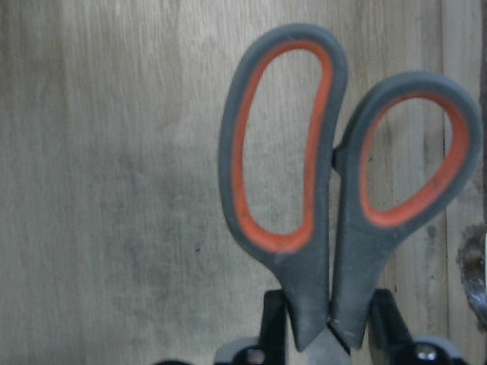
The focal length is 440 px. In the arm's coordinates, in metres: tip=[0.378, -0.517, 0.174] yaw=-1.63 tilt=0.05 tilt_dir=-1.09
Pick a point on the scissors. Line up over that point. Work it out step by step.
Scissors: pixel (327, 326)
Where the gripper would land: (327, 316)
Error right in the picture ≈ -0.001 m
Error up in the picture ≈ 0.002 m
Picture right, in the arm's axes = (cos(yaw), sin(yaw)) = (cos(-1.63), sin(-1.63)) = (-0.059, -0.998)
Picture up, in the arm's axes = (-sin(yaw), cos(yaw)) = (0.998, -0.059)
Move = error right * picture right + error up * picture up = -0.001 * (-0.059, -0.998) + 0.002 * (0.998, -0.059) = (0.002, 0.001) m
Goal = tip + move = (0.378, -0.517) + (0.002, 0.001) = (0.380, -0.516) m
Distance to move = sqrt(0.002^2 + 0.001^2) = 0.002 m
Lined up before the move (within 0.02 m)? 0.002 < 0.02, so yes
